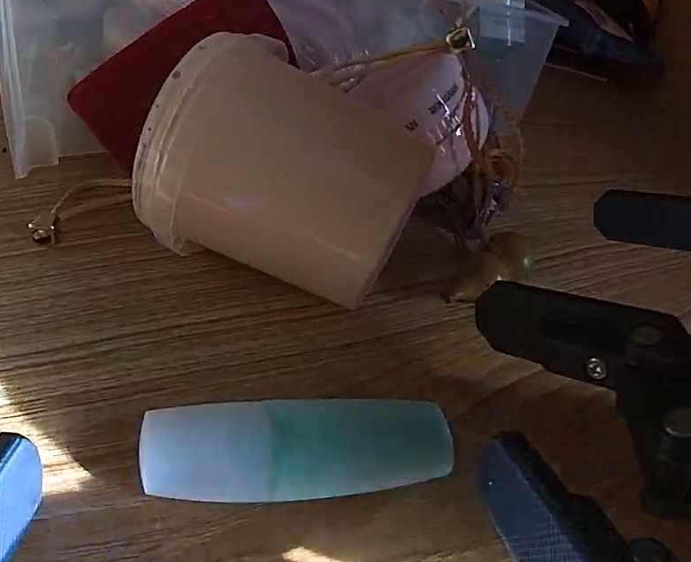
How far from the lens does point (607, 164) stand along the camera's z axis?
0.29 m

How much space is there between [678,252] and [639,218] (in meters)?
0.09

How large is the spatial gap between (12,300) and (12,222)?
0.04m

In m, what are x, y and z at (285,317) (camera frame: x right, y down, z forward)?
(-0.017, 0.011, 0.158)

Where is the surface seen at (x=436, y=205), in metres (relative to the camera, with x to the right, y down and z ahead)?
(0.037, -0.030, 0.217)

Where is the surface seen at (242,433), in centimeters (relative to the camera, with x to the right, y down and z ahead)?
(-2.1, 3.3, 11.2)

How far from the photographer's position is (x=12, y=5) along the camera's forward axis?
0.446 ft

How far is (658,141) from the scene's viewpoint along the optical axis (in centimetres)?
35.7

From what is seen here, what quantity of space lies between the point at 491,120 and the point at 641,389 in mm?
129

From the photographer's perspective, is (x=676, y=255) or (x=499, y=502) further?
(x=676, y=255)

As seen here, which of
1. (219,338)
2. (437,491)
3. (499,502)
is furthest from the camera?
(219,338)

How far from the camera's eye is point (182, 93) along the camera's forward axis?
4.86 inches

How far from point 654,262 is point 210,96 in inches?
8.18

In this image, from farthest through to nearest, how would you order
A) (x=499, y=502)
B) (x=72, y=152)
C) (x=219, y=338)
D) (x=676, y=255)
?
1. (x=676, y=255)
2. (x=72, y=152)
3. (x=219, y=338)
4. (x=499, y=502)

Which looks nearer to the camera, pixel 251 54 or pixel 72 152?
pixel 251 54

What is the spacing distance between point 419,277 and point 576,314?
0.235ft

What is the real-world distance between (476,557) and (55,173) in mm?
192

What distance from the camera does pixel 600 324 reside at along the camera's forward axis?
0.11m

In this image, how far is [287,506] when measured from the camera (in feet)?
0.38

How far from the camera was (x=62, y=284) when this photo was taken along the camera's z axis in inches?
5.84

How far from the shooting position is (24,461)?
9.0cm

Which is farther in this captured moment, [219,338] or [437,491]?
[219,338]

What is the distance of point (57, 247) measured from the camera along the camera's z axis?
158 millimetres
